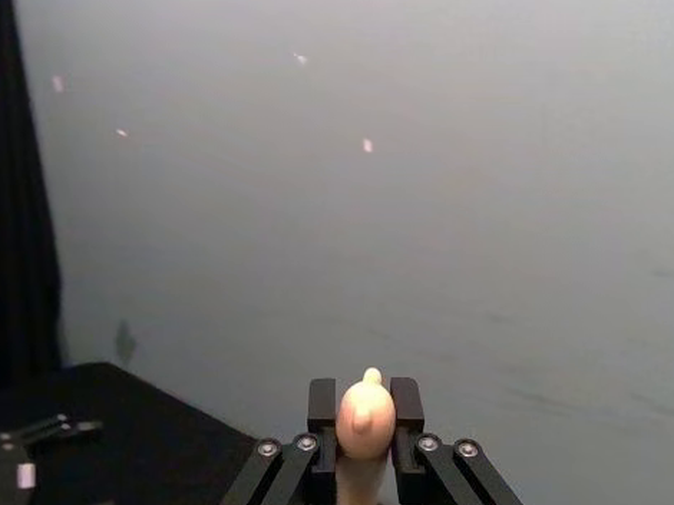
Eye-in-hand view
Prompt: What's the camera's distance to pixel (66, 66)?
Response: about 33.5 inches

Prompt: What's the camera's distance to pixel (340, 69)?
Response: about 20.4 inches

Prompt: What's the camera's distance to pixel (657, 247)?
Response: about 14.8 inches

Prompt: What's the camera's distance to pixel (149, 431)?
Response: about 28.5 inches

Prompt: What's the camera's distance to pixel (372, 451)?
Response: about 5.8 inches

